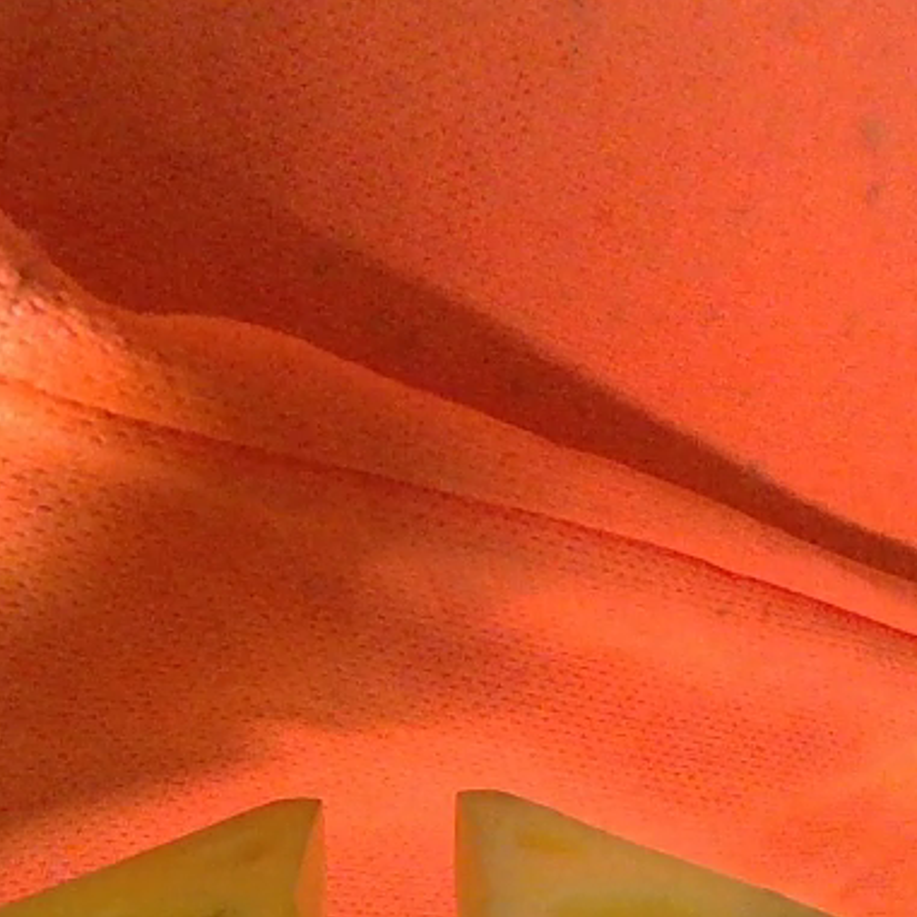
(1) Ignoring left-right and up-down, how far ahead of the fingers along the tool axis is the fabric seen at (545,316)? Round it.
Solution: 0.04 m
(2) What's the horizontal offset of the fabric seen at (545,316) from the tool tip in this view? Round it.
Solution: 0.02 m to the right
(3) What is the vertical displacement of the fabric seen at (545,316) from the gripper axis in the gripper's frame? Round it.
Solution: 0.04 m up
